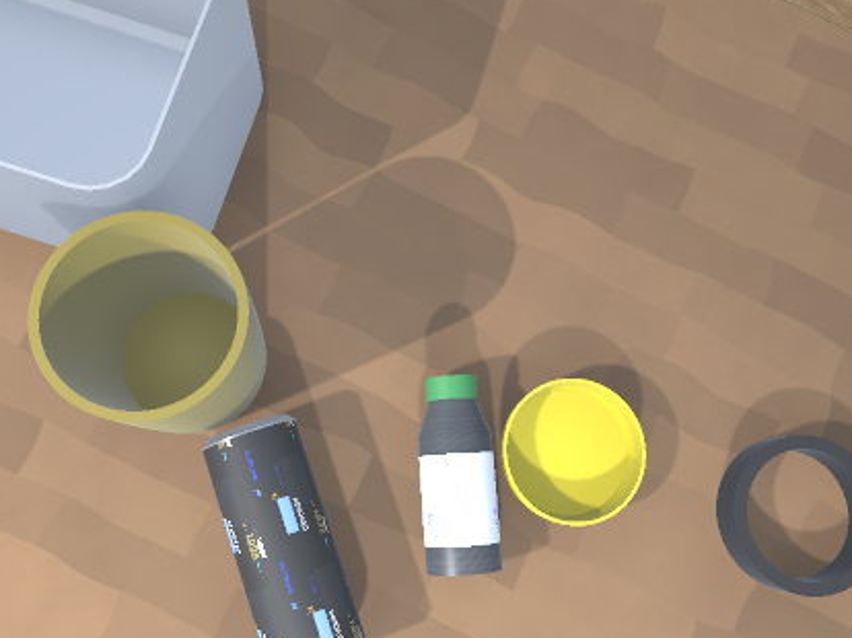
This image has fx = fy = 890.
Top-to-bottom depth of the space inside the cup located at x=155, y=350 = 13.9 centimetres
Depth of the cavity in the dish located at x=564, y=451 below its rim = 2.0 centimetres
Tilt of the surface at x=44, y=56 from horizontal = 0°
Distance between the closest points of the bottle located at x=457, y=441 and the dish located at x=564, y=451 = 0.5 centimetres
